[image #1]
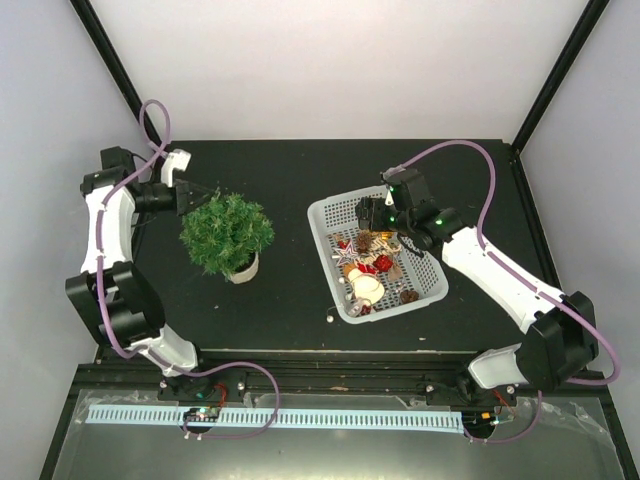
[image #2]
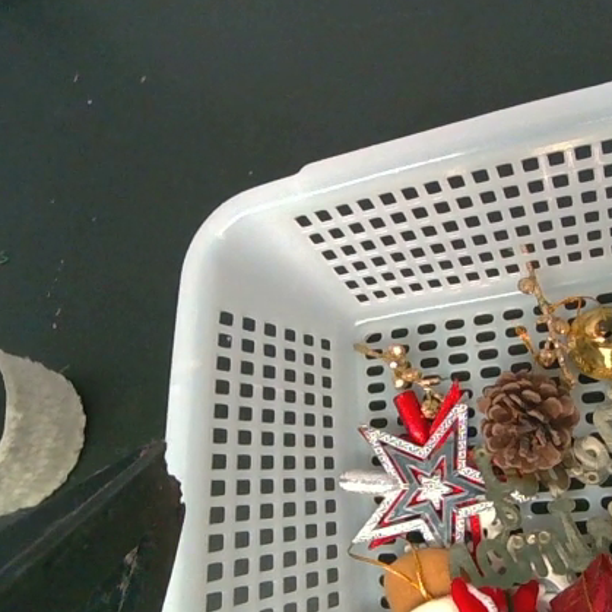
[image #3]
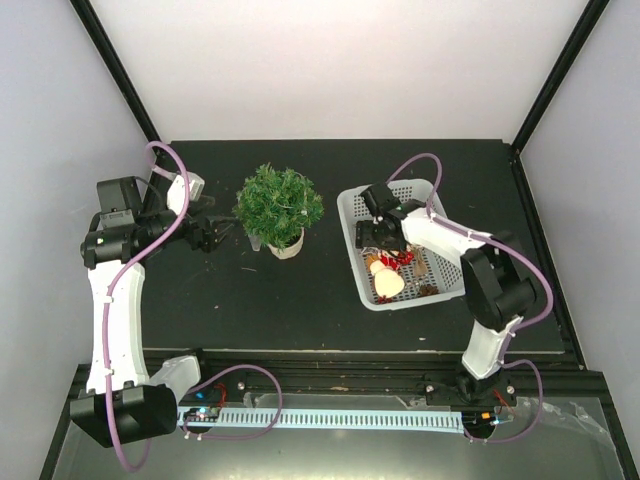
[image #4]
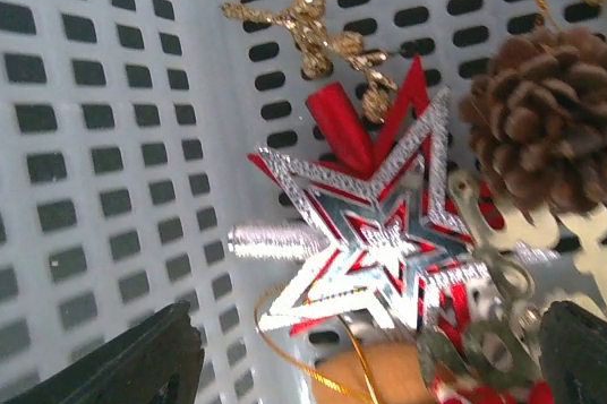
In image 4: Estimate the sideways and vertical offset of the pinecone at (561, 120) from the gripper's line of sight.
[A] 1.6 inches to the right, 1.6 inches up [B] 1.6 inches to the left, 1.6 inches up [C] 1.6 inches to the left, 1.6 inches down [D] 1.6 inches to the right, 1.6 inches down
[A]
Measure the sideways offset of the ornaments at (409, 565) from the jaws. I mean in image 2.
0.2 inches to the right
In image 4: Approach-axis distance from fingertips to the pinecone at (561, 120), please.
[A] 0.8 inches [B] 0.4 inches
[A]
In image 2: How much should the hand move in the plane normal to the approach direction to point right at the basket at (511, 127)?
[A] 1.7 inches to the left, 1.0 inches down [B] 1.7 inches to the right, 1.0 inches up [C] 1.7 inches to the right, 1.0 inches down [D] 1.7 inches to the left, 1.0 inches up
[B]
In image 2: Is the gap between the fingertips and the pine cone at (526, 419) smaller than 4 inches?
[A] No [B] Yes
[A]
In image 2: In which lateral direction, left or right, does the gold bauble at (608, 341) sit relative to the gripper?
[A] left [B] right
[B]
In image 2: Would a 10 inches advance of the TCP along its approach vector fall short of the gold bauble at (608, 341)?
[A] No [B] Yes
[A]
